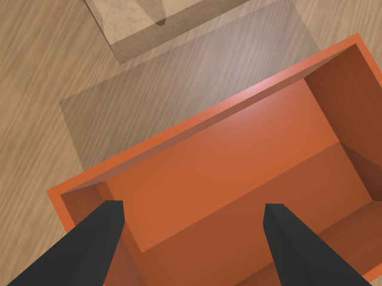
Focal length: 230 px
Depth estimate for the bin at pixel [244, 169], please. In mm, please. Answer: 269mm
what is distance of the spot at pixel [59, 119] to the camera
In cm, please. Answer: 26.1cm
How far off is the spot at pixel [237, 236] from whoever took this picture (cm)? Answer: 26.1cm
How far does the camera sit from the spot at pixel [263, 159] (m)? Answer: 0.272m
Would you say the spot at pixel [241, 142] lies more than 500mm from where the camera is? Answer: nope
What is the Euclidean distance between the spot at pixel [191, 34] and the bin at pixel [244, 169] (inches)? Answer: 6.8in
